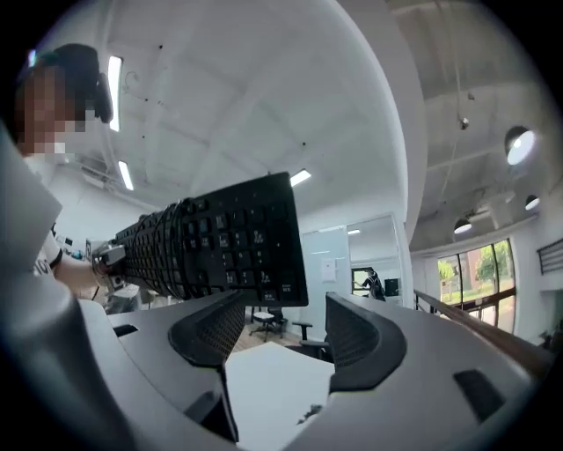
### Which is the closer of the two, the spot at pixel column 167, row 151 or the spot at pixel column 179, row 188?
the spot at pixel column 167, row 151

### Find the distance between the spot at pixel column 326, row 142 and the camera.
2.45 meters.

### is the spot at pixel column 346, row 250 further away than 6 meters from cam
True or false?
False.

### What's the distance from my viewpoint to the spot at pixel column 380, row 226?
About 2.29 meters from the camera.

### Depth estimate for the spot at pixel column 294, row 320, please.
2.78 meters or so.

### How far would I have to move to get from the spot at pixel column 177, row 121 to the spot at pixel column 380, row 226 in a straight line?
Looks like 4.79 meters.

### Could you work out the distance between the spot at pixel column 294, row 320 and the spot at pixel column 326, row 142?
It comes to 4.06 meters.

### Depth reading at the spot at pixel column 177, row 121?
That's 1.96 meters.

